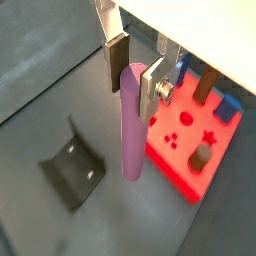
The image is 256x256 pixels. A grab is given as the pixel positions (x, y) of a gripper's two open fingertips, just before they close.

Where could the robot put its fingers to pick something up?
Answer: [[189, 148], [208, 171]]

